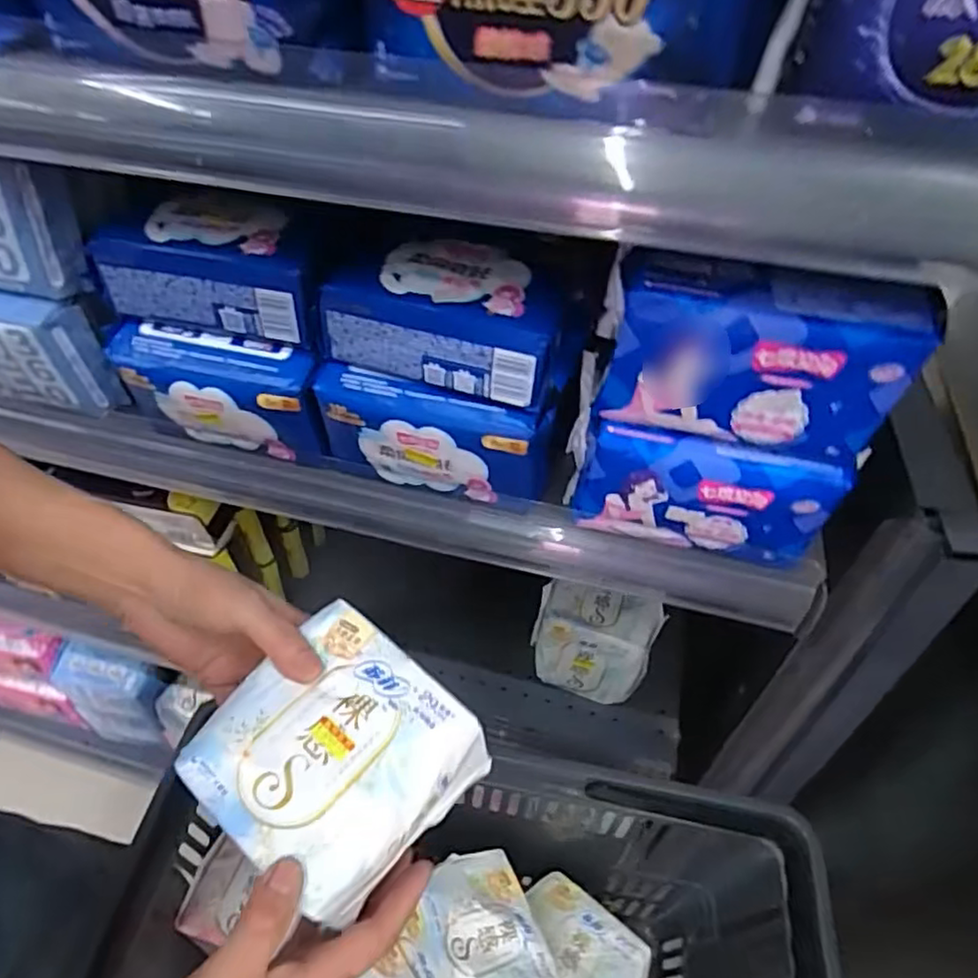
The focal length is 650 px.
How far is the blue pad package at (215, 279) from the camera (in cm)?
43.3
